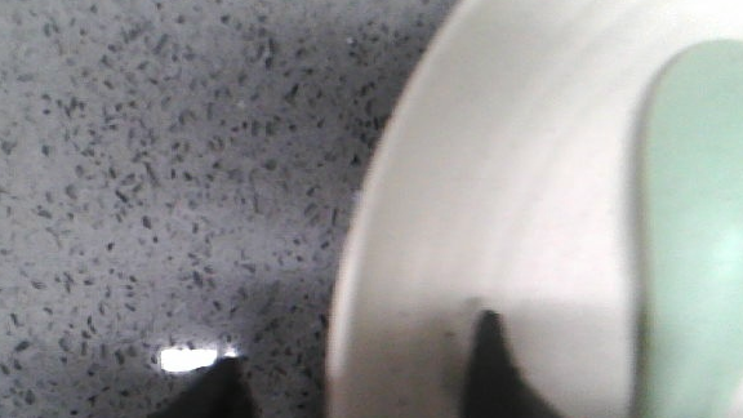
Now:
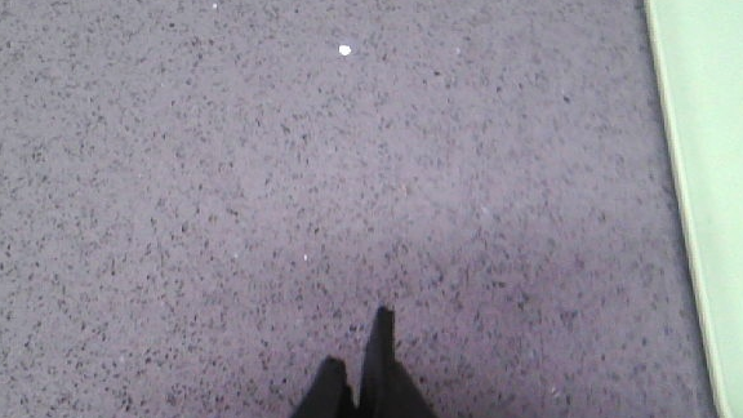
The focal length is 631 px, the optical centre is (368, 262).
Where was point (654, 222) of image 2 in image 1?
out of view
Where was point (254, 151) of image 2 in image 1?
out of view
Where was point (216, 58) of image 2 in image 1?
out of view
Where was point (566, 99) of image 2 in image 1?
out of view
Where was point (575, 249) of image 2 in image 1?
out of view
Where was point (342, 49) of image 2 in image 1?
out of view
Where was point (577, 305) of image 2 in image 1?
out of view
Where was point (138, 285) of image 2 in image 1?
out of view
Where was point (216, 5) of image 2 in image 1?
out of view
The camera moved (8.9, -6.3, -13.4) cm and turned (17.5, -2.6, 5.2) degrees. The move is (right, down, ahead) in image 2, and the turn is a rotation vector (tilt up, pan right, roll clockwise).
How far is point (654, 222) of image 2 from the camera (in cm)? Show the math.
Match in image 1: out of view, so can't triangulate
Estimated depth ≈ 28.8 cm
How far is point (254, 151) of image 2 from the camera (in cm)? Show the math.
Match in image 1: out of view, so can't triangulate
Estimated depth ≈ 31.2 cm
